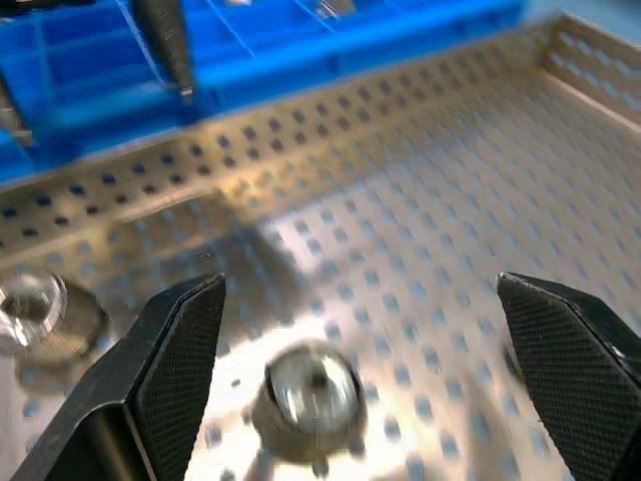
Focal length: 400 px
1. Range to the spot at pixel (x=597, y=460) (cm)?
The spot at pixel (x=597, y=460) sits about 6.6 centimetres away.
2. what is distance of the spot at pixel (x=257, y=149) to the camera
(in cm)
22.6 centimetres.
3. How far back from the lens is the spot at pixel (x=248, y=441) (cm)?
It's 14.2 centimetres away.
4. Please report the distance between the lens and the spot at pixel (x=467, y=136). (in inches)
Approximately 9.9 inches.
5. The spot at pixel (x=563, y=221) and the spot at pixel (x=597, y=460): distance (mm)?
It comes to 173 millimetres.
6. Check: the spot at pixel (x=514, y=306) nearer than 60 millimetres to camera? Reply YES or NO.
NO
